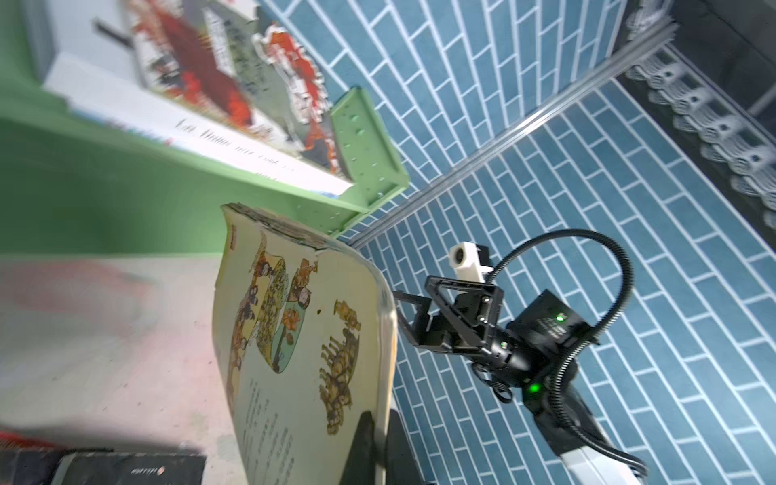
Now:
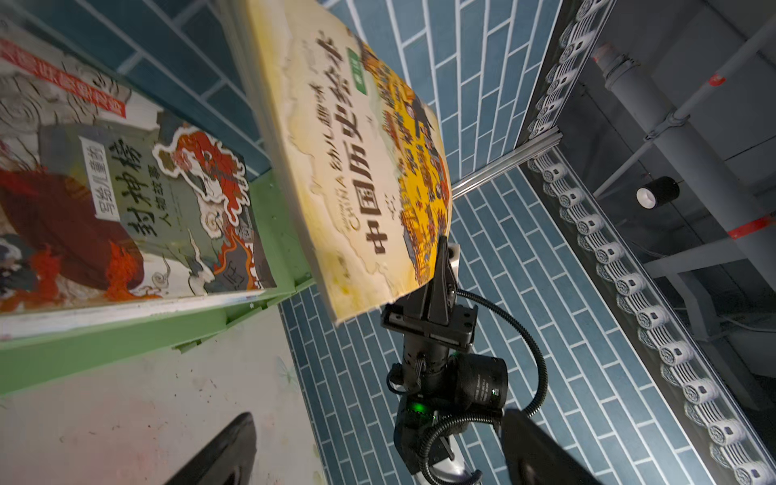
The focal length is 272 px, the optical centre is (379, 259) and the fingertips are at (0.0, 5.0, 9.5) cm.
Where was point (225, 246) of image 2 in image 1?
[311, 133]
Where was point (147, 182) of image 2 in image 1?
[250, 58]
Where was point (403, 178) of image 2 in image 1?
out of view
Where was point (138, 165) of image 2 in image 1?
[243, 44]
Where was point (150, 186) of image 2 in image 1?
[253, 62]
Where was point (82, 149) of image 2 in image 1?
[205, 17]
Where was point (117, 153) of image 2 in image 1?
[229, 29]
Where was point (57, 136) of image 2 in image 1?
[191, 2]
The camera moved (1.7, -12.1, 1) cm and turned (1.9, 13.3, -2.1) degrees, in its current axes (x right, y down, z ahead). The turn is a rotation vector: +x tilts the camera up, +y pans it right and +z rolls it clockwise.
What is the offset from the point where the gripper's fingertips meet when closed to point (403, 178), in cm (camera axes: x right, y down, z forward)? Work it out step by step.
Same point in image 1: out of view, so can't triangulate
Depth by eye ≈ 19.9 cm
Right of the camera ≈ 1.8 cm
Down from the camera ≈ -5.6 cm
Offset = (right, down, depth) - fingertips = (1.8, -5.6, 19.9) - (0.0, 5.0, 9.5) = (1.8, -10.6, 10.4) cm
Between the fingers? no
